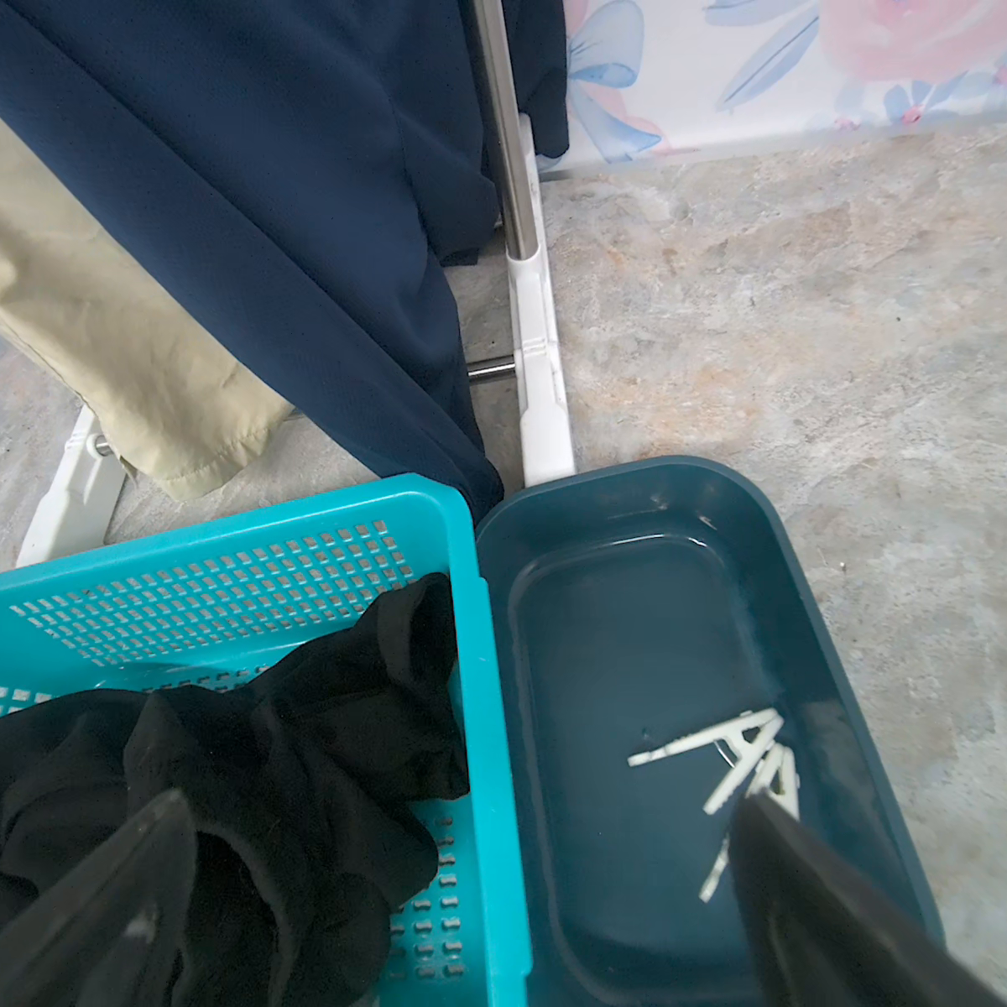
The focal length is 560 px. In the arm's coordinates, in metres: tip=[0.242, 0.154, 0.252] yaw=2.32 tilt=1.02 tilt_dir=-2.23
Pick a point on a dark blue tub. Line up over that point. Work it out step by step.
Dark blue tub: at (628, 524)
Spot straight below the gripper: (594, 853)
Gap right in the picture: about 0.039 m
Gap up in the picture: about 0.166 m
Picture right, in the arm's axes = (cos(yaw), sin(yaw)) = (cos(2.32), sin(2.32)) = (-0.681, 0.732)
Picture up, in the arm's axes = (-sin(yaw), cos(yaw)) = (-0.732, -0.681)
Move = gap right * picture right + gap up * picture up = 0.039 * (-0.681, 0.732) + 0.166 * (-0.732, -0.681) = (-0.148, -0.084) m
Target = tip + move = (0.242, 0.154) + (-0.148, -0.084) = (0.094, 0.070) m
Distance to move = sqrt((-0.148)^2 + (-0.084)^2) = 0.170 m
Lined up already (within 0.02 m)? 0.170 >= 0.02, so no
